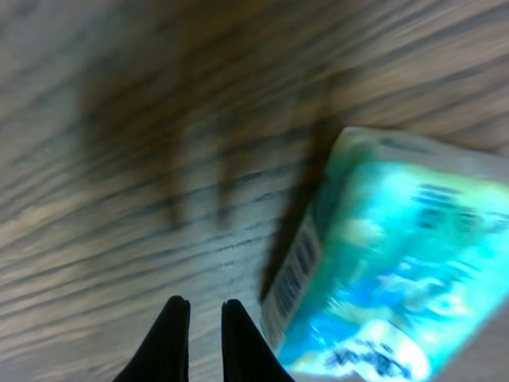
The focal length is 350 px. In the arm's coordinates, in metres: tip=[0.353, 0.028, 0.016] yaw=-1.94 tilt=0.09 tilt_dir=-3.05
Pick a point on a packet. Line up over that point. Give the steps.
Packet: at (423, 240)
Spot straight below the gripper: (211, 259)
Offset right in the picture: about 0.048 m
Offset up in the picture: about 0.028 m
Picture right, in the arm's axes = (cos(yaw), sin(yaw)) = (cos(-1.94), sin(-1.94)) = (-0.361, -0.933)
Picture up, in the arm's axes = (-sin(yaw), cos(yaw)) = (0.933, -0.361)
Move = offset right * picture right + offset up * picture up = 0.048 * (-0.361, -0.933) + 0.028 * (0.933, -0.361) = (0.009, -0.055) m
New position = tip + move = (0.353, 0.028) + (0.009, -0.055) = (0.362, -0.027) m
Distance to move = sqrt(0.009^2 + (-0.055)^2) = 0.056 m
Lined up to begin with (within 0.02 m)? 0.056 >= 0.02, so no
